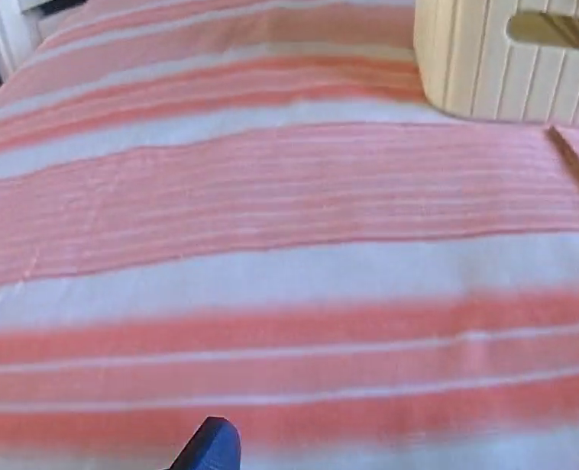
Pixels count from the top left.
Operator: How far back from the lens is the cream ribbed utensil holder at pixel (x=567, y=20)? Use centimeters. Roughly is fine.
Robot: 18 centimeters
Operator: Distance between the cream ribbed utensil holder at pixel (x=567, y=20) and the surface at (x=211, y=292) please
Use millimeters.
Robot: 201 millimeters
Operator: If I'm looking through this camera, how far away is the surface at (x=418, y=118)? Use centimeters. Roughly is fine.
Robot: 24 centimeters
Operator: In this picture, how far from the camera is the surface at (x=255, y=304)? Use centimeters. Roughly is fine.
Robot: 17 centimeters
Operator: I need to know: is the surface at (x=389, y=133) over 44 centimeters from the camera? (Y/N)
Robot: N
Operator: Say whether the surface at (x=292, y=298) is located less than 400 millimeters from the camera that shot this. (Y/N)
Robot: Y
